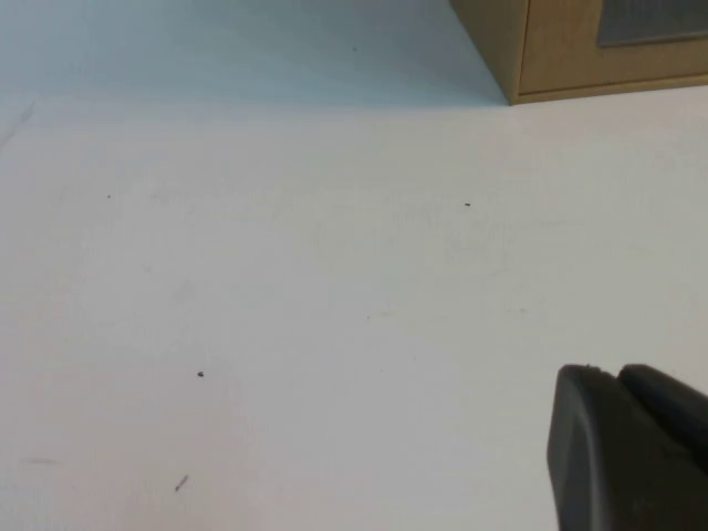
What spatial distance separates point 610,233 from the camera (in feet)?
0.956

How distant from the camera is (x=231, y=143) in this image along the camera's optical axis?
372 millimetres

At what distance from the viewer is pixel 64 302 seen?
0.284m

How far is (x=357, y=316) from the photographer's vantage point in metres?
0.267

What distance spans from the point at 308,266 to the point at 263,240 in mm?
29

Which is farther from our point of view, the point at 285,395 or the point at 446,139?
the point at 446,139

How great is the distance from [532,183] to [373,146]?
87 mm

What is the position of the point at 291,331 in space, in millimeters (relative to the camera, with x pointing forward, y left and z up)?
(264, 26, -23)

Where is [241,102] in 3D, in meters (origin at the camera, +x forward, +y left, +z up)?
(0.405, 0.069, 0.102)

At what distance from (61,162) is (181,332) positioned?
0.523ft

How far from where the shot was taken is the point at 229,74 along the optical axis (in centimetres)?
43.2

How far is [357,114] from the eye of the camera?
384 mm

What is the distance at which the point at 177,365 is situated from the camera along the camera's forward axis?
25.4 centimetres

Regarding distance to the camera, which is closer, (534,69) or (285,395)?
(285,395)

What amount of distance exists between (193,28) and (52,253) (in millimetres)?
249

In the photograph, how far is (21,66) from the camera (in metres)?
0.464

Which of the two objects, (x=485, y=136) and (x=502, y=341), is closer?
(x=502, y=341)

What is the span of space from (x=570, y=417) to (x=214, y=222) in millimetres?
241

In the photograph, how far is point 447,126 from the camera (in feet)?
1.207

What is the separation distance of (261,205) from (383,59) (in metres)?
0.160

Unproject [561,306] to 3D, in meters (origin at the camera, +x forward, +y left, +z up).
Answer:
(0.263, -0.080, -0.014)
